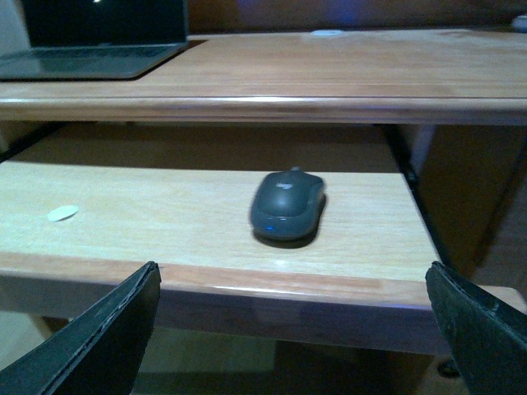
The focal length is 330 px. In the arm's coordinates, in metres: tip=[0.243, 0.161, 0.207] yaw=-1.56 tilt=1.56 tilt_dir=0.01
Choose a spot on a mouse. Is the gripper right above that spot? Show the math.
Mouse: at (287, 204)
Spot straight below the gripper: below the image
Error right in the image ≈ 0.008 m
Error up in the image ≈ 0.146 m
Image right, in the arm's axes = (cos(yaw), sin(yaw)) = (cos(-1.56), sin(-1.56)) = (0.011, -1.000)
Image up, in the arm's axes = (-sin(yaw), cos(yaw)) = (1.000, 0.011)
Move = error right × image right + error up × image up = 0.008 × (0.011, -1.000) + 0.146 × (1.000, 0.011) = (0.146, -0.006) m
Goal = tip + move = (0.243, 0.161) + (0.146, -0.006) = (0.389, 0.155) m
Length of the move = √(0.146² + (-0.006)²) = 0.146 m
Lined up (within 0.02 m)? 0.146 ≥ 0.02, so no
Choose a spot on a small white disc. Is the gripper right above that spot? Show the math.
Small white disc: at (62, 213)
Spot straight below the gripper: below the image
Error right in the image ≈ -0.211 m
Error up in the image ≈ 0.194 m
Image right, in the arm's axes = (cos(yaw), sin(yaw)) = (cos(-1.56), sin(-1.56)) = (0.011, -1.000)
Image up, in the arm's axes = (-sin(yaw), cos(yaw)) = (1.000, 0.011)
Move = error right × image right + error up × image up = -0.211 × (0.011, -1.000) + 0.194 × (1.000, 0.011) = (0.192, 0.213) m
Goal = tip + move = (0.243, 0.161) + (0.192, 0.213) = (0.435, 0.374) m
Length of the move = √(0.192² + 0.213²) = 0.287 m
Lined up (within 0.02 m)? 0.287 ≥ 0.02, so no
